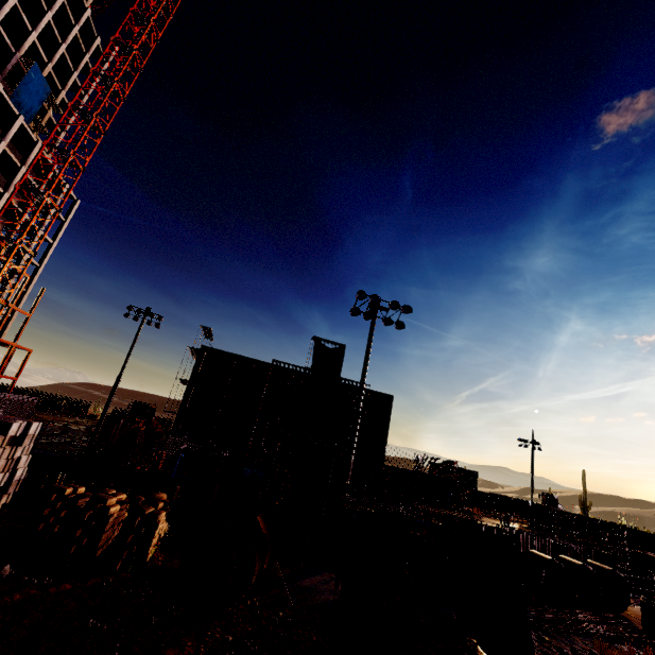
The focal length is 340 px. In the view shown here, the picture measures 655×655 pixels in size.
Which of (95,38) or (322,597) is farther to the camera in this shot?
(95,38)

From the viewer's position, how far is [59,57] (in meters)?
49.0

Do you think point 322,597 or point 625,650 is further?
point 625,650

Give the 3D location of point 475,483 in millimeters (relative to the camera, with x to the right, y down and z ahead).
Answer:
(21924, 23012, 49823)

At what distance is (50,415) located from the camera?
160 feet

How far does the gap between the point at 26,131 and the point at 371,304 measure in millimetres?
50766

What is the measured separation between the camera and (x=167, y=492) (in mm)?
23310

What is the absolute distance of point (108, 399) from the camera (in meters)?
24.8

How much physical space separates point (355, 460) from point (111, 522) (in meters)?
31.1

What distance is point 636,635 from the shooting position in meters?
12.6

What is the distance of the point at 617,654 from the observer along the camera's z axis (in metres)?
10.5

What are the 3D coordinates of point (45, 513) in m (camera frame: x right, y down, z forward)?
(-8.56, 5.68, 10.55)

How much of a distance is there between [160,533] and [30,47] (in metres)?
63.0

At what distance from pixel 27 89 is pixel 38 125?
5.48 m

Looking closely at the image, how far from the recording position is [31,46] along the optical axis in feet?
144

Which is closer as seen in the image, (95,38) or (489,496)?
(489,496)

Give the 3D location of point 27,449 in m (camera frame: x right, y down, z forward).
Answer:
(-10.20, 4.18, 11.80)

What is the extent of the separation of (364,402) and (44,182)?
4076 centimetres

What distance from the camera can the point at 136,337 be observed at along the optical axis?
2641 cm

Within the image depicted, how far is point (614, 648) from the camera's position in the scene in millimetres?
10714

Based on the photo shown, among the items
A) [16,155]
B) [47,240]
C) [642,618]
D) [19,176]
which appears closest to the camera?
[642,618]

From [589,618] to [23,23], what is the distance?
72628 mm

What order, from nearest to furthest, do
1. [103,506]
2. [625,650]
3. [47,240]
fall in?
[103,506] < [625,650] < [47,240]
